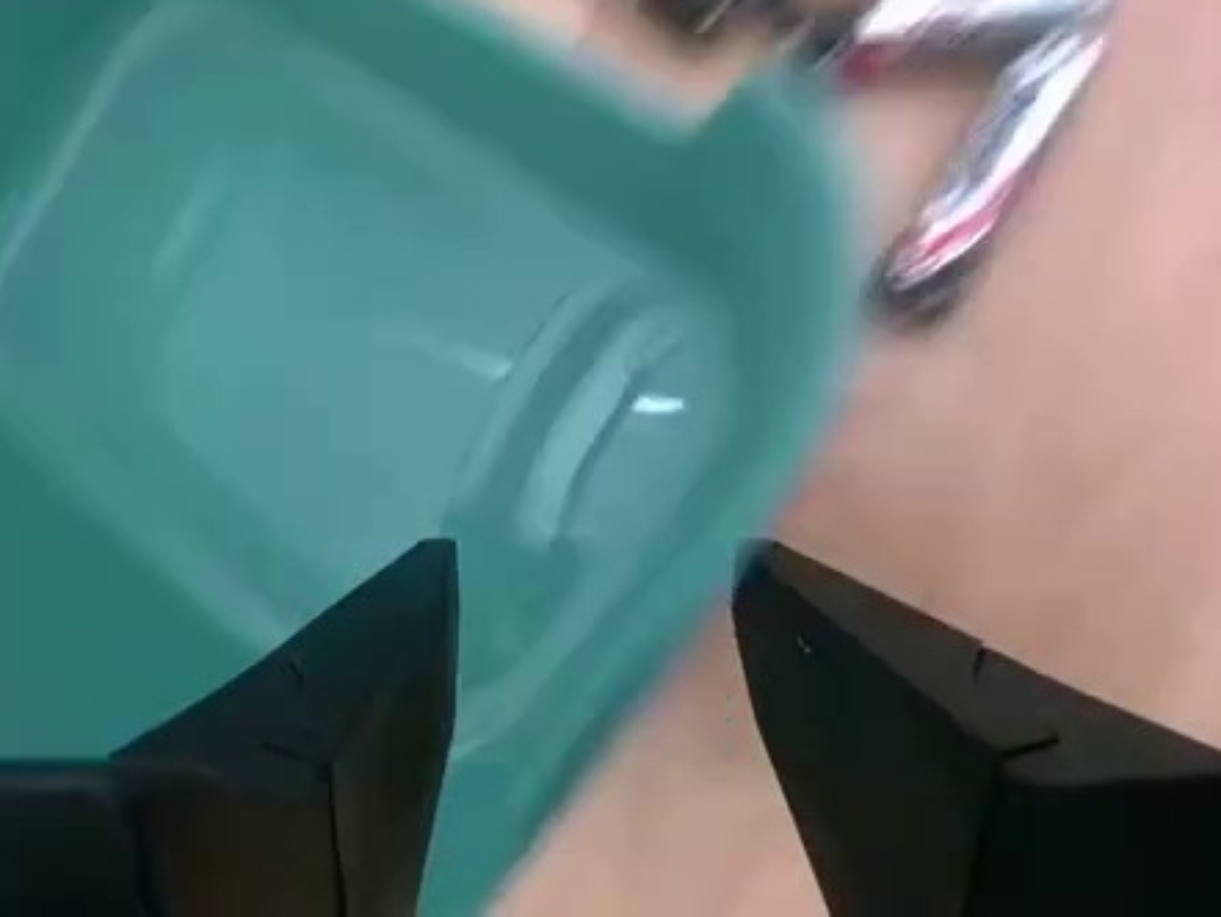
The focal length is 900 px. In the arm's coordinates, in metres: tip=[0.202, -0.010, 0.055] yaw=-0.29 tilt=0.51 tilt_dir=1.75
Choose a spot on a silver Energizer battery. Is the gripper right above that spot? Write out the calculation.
Silver Energizer battery: at (987, 15)
Spot straight below the gripper: (652, 562)
Error right in the picture ≈ 0.065 m
Error up in the picture ≈ 0.102 m
Picture right, in the arm's axes = (cos(yaw), sin(yaw)) = (cos(-0.29), sin(-0.29)) = (0.958, -0.286)
Picture up, in the arm's axes = (-sin(yaw), cos(yaw)) = (0.286, 0.958)
Move = error right * picture right + error up * picture up = 0.065 * (0.958, -0.286) + 0.102 * (0.286, 0.958) = (0.091, 0.079) m
Target = tip + move = (0.202, -0.010) + (0.091, 0.079) = (0.293, 0.069) m
Length of the move = sqrt(0.091^2 + 0.079^2) = 0.121 m
Lined up (within 0.02 m)? 0.121 >= 0.02, so no
